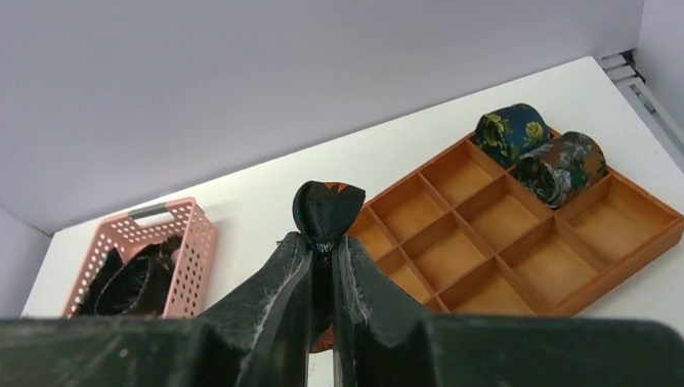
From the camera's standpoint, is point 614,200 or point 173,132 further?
point 173,132

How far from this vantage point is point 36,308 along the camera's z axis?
82.5 cm

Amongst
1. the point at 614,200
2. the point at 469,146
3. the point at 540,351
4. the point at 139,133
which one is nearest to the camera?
the point at 540,351

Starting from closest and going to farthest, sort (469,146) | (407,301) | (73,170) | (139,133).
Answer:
(407,301) < (469,146) < (139,133) < (73,170)

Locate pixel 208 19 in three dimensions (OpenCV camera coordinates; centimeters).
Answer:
(-18.8, -24.3, 61.2)

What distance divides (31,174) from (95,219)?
154 mm

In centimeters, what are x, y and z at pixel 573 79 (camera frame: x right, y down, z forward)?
(35.8, -17.6, 68.8)

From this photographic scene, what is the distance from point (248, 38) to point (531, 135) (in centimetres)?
41.4

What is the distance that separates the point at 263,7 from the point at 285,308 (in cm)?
60.2

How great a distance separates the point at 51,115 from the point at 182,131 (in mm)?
211

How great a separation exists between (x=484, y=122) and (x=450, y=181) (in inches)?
3.76

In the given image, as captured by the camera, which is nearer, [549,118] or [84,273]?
[549,118]

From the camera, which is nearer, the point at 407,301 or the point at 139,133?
the point at 407,301

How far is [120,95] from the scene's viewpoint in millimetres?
699

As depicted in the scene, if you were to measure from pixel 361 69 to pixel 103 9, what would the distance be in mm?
376

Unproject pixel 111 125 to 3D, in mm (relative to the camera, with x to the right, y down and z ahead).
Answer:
(-396, -117, 745)

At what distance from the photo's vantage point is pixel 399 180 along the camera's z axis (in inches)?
24.87

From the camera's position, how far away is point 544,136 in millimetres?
572

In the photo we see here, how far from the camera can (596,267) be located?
50.0 centimetres

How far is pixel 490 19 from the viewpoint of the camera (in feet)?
2.12

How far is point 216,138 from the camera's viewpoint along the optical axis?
789mm

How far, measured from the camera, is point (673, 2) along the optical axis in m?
0.57

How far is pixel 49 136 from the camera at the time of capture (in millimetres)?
753
